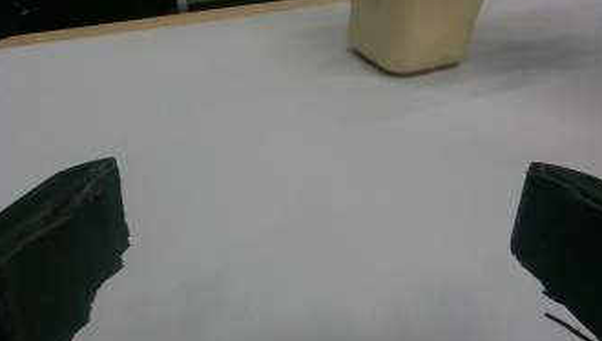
- Please tell me the depth of pixel (232, 104) as seen from the camera. (in m)
- 0.284m
- So how far away from us is pixel (325, 221) in this picture in m?
- 0.200m
- In terms of distance to the camera, which is greater: pixel (108, 192) or pixel (537, 39)?
- pixel (537, 39)
- Which one is more distant from the lens: pixel (201, 227) or pixel (347, 330)?
- pixel (201, 227)
- How far apart, point to point, are pixel (108, 192) and pixel (537, 39) in m?
- 0.430m
- Determine whether pixel (435, 237) is located at a distance greater than 0.4m from the camera. Yes or no?
- no
